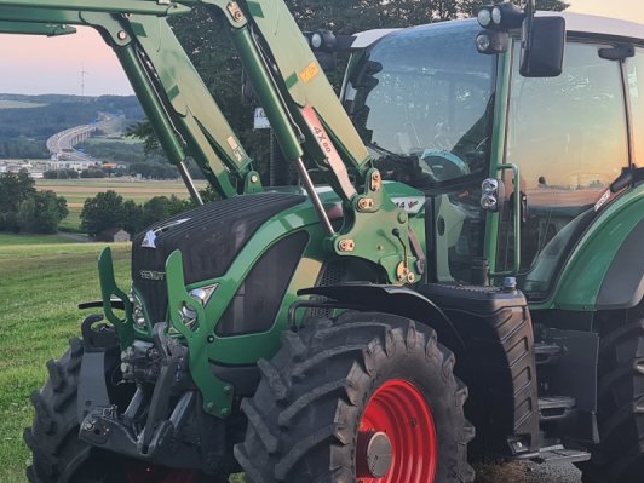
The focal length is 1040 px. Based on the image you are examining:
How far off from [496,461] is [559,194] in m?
1.92

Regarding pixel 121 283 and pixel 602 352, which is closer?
pixel 602 352

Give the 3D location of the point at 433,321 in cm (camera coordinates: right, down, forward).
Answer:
(55, 40, 516)

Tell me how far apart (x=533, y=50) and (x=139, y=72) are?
81.2 inches

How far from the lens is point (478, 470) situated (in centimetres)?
672

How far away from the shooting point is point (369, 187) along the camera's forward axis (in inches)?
209

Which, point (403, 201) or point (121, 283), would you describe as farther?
point (121, 283)

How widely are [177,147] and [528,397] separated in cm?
239

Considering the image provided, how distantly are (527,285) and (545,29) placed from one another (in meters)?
1.56

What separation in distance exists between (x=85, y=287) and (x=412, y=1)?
1326 centimetres

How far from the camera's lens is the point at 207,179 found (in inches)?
247

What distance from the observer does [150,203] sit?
54766mm

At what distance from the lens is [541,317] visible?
6.01 m

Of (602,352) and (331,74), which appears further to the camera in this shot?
(331,74)

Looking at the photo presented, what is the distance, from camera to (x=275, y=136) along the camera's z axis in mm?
5238

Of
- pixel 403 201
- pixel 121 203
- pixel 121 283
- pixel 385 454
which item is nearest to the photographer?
pixel 385 454

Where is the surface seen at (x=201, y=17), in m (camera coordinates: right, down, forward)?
(-2.61, -4.86, 22.59)

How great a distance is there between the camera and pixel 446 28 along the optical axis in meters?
6.15

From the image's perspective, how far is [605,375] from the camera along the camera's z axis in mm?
5729

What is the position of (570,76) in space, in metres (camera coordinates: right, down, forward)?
(1.47, -0.97, 6.12)

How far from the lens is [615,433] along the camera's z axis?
5.68 meters

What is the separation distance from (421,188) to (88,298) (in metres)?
14.6

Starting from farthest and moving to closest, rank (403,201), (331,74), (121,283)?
(121,283) > (331,74) > (403,201)
